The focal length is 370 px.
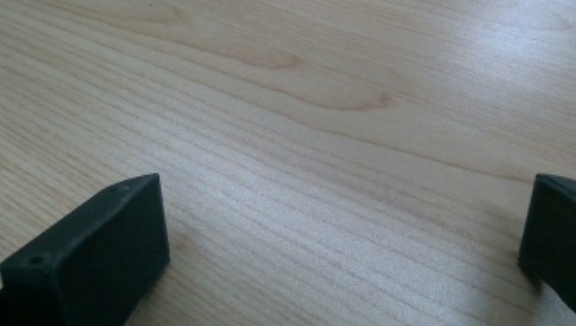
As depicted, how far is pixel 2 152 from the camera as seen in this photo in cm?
11.8

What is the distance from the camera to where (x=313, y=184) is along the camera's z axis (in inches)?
4.20

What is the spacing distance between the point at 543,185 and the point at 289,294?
0.211 ft

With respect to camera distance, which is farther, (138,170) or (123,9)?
(123,9)

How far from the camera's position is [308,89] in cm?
12.2

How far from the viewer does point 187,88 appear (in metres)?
0.12

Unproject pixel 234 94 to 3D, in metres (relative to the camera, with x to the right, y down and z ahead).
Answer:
(-0.018, -0.023, 0.123)

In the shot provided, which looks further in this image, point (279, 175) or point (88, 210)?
point (279, 175)

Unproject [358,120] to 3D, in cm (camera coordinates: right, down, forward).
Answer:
(2.3, -1.4, 11.5)

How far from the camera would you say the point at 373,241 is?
0.10 metres

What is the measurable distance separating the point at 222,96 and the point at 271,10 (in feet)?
0.14

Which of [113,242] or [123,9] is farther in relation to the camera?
[123,9]

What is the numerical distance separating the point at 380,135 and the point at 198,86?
0.205ft

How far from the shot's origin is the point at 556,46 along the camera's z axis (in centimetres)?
12.5

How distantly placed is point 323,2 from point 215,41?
0.144ft

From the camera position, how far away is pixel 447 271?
3.67 inches

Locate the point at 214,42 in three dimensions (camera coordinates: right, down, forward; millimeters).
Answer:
(-26, -43, 134)

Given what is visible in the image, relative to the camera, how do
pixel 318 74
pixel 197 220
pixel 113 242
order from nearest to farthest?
pixel 113 242 < pixel 197 220 < pixel 318 74

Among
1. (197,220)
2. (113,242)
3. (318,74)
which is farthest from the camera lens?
(318,74)

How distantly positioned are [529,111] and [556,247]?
0.06 meters

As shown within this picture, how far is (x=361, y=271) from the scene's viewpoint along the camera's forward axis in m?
0.10

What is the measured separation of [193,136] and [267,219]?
0.04 meters

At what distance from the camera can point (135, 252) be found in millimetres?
77
